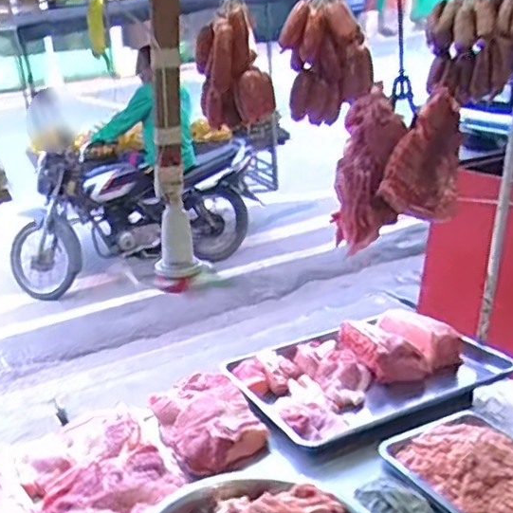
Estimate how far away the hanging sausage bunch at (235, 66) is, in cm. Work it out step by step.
Edges: (226, 1), (269, 120)
Actual span ≈ 19.5 cm
Span in pixels = √((269 - 226)² + (120 - 1)²) = 127 px
Focal length ≈ 600 px
Depth = focal length × actual span / span in pixels = 600 × 19.5 / 127 = 92.1 cm
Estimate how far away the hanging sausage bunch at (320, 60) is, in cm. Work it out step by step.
Edges: (327, 0), (328, 125)
Actual span ≈ 21.7 cm
Span in pixels = √((328 - 327)² + (125 - 0)²) = 125 px
Depth = focal length × actual span / span in pixels = 600 × 21.7 / 125 = 104.2 cm
